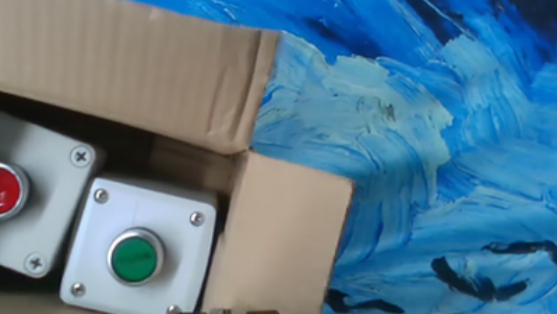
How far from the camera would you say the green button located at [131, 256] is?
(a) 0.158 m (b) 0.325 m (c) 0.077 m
b
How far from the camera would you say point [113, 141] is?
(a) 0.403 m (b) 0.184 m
a
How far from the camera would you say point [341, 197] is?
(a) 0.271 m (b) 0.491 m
a
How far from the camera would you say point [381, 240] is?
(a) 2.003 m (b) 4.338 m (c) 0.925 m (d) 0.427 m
d
